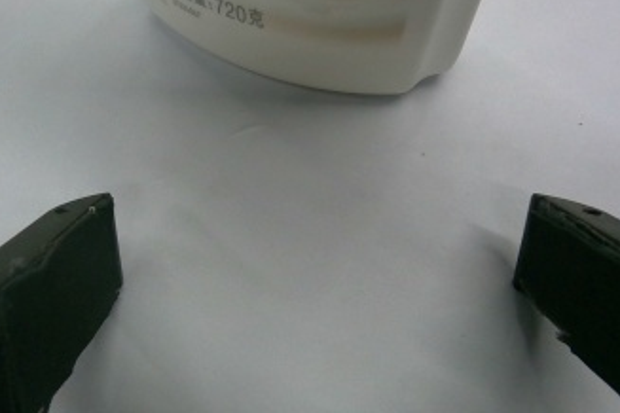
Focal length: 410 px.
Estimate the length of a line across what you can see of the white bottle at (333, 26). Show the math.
Real size ~ 8.1 cm
Edges: (173, 26), (469, 26)
Size in pixels = 469 - 173 = 296 px
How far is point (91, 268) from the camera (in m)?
0.075
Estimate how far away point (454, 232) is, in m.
0.102
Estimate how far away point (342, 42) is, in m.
0.098
